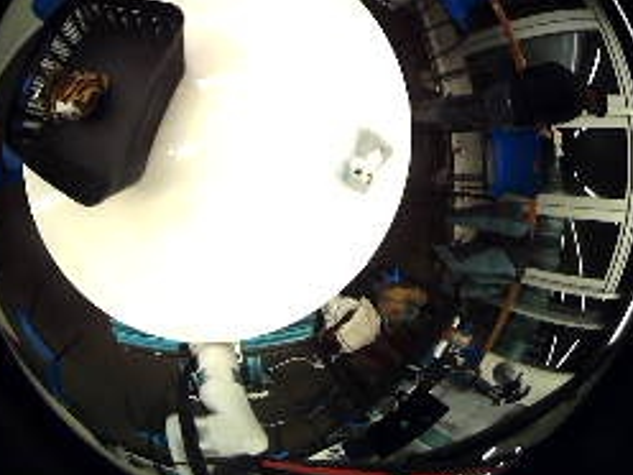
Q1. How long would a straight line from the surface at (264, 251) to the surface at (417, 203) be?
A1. They're about 180.1 cm apart.

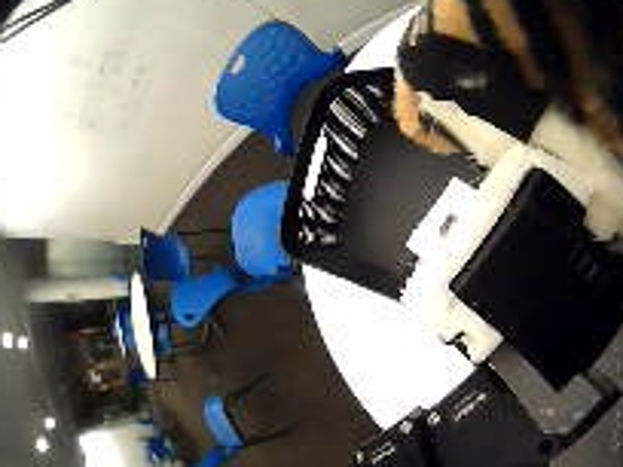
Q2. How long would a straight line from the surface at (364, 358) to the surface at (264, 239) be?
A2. They're about 79.4 cm apart.

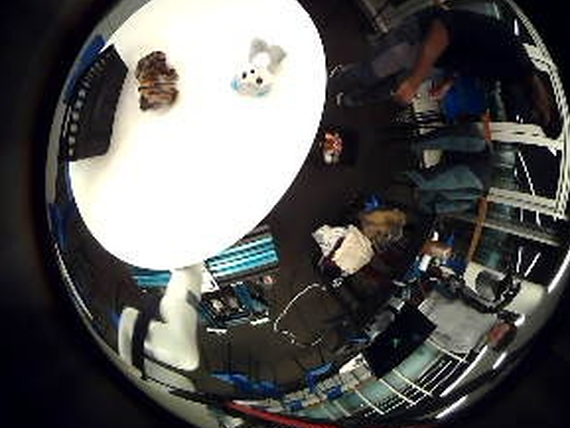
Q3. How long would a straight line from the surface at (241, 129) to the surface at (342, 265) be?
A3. They're about 117.7 cm apart.

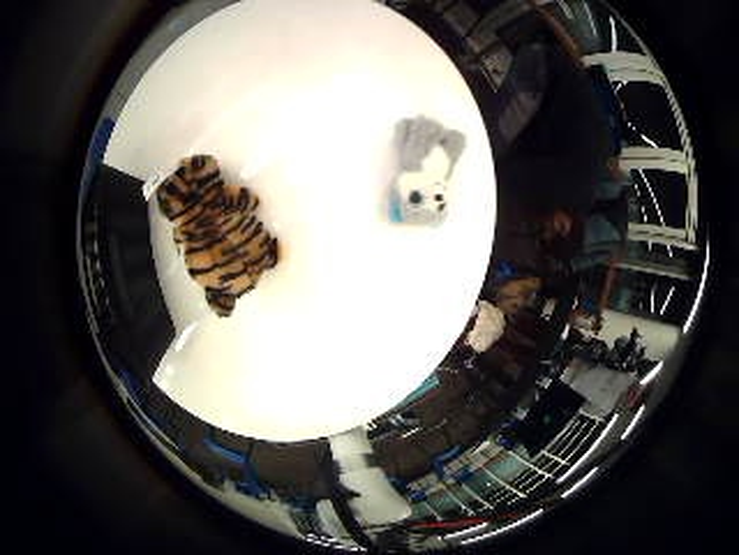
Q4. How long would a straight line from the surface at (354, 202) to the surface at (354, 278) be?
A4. They're about 10.2 cm apart.

